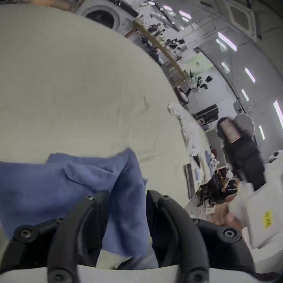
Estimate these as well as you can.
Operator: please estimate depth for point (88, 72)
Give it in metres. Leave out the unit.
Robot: 0.23
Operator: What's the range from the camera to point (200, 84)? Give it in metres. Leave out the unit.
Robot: 3.19
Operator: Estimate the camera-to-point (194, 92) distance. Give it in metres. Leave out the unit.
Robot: 4.25
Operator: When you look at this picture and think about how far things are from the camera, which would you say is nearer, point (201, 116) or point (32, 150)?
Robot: point (32, 150)
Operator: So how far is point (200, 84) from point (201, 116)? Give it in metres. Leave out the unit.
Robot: 2.23
